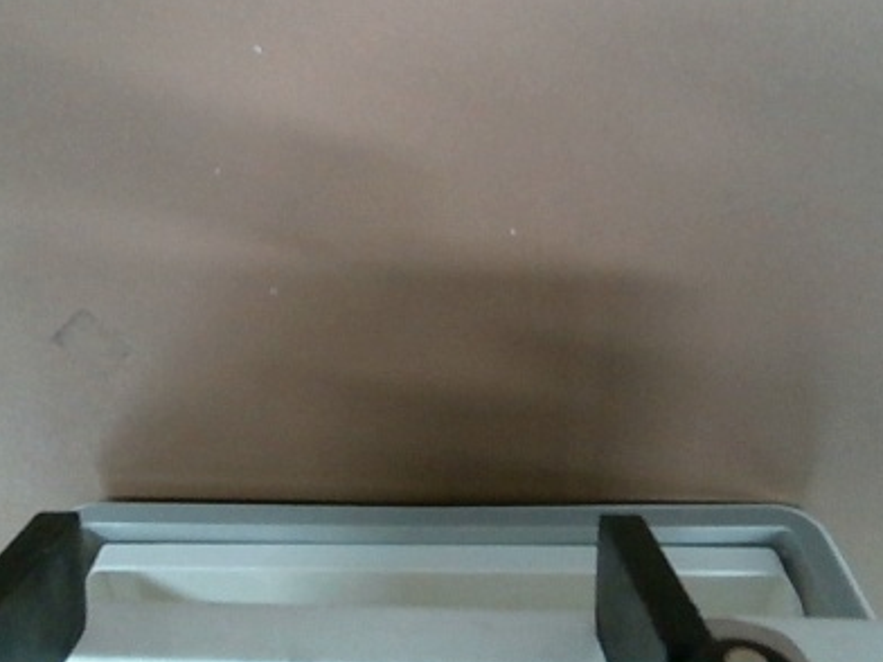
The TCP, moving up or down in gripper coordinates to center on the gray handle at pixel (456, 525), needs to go 2 in down.
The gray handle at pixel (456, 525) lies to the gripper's right.
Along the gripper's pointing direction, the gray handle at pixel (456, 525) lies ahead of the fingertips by 6 in.
